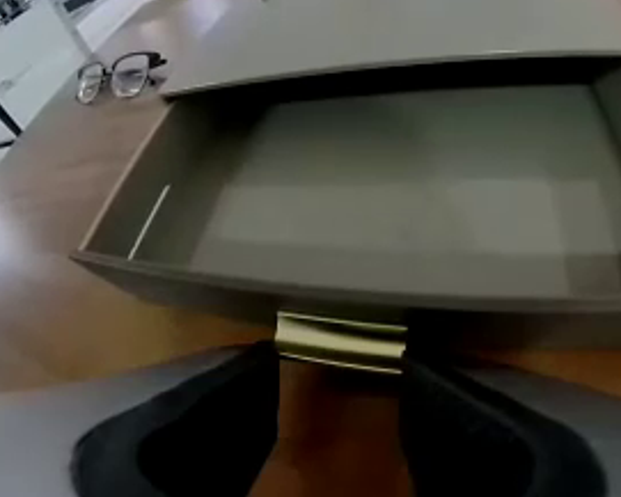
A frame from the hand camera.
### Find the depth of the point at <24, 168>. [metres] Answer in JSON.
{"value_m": 0.307}

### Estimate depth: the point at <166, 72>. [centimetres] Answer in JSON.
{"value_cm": 30.3}

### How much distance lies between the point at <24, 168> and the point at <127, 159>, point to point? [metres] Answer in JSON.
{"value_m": 0.175}

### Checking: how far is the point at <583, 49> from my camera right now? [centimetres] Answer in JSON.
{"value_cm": 10.3}

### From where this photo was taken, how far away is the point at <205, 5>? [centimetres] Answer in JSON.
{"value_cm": 38.1}

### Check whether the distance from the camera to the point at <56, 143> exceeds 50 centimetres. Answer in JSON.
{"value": false}

